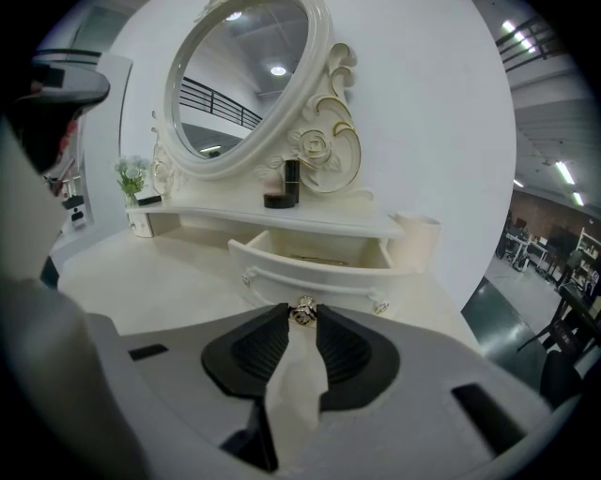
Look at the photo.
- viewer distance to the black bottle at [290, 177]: 23.2 centimeters
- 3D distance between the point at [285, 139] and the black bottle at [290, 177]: 8.8 centimeters
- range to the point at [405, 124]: 18.9 centimeters
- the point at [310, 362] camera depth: 10.3 centimeters
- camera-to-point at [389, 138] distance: 20.7 centimeters
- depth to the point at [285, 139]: 24.1 centimeters
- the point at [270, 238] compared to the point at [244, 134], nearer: The point at [270, 238]
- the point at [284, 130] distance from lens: 23.2 centimeters
